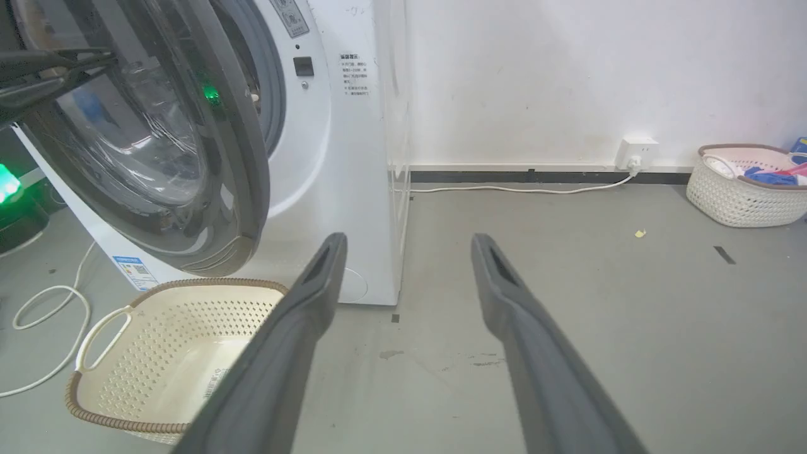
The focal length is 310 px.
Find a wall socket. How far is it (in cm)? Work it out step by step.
Position in the image: (640, 147)
Edges: (617, 153), (657, 153)
Size in pixels = 657 - 617 = 40 px
True size ~ 11.4 cm
Distance from the camera = focal length * true size / size in pixels = 310 * 11.4 / 40 = 88.3 cm
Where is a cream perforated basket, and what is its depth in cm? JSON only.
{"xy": [141, 391], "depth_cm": 50.5}
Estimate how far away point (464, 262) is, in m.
0.770
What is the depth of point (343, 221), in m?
0.504
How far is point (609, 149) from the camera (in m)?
0.950
